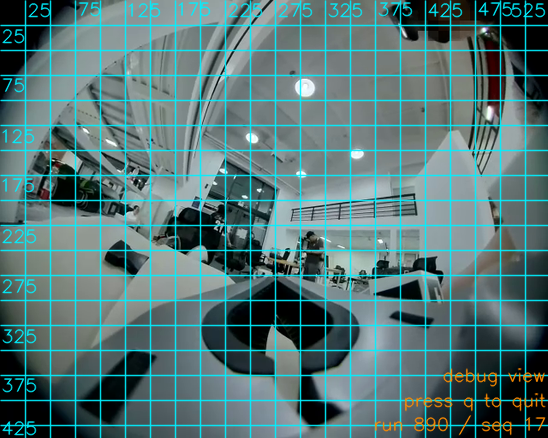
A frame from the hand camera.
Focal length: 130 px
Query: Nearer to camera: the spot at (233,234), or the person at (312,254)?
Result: The person at (312,254).
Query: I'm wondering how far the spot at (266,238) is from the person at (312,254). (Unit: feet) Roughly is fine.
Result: ~12 feet.
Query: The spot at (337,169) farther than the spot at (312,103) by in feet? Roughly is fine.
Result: ~8 feet.
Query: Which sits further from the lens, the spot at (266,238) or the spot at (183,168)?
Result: The spot at (266,238).
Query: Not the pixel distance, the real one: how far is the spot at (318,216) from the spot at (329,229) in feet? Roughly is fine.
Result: ~3 feet.
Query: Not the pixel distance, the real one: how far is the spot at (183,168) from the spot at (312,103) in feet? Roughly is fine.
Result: ~16 feet.
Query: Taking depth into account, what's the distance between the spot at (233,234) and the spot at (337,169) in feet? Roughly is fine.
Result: ~20 feet.
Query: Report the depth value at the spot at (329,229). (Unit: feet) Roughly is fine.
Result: ~18 feet.
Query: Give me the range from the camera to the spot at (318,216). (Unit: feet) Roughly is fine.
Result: ~20 feet.
